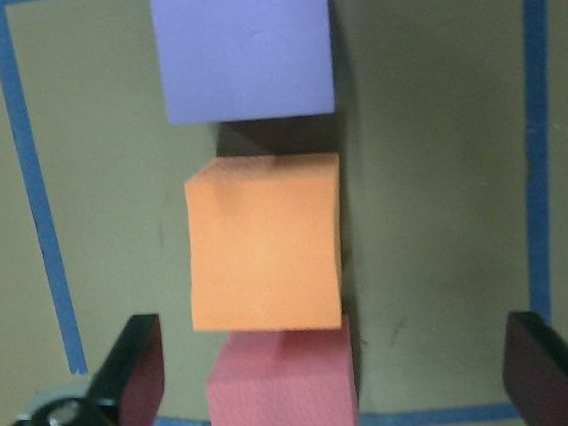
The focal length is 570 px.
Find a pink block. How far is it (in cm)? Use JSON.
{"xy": [280, 388], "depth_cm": 23.5}
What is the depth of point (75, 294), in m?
0.293
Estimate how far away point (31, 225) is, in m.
0.286
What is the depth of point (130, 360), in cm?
12.0
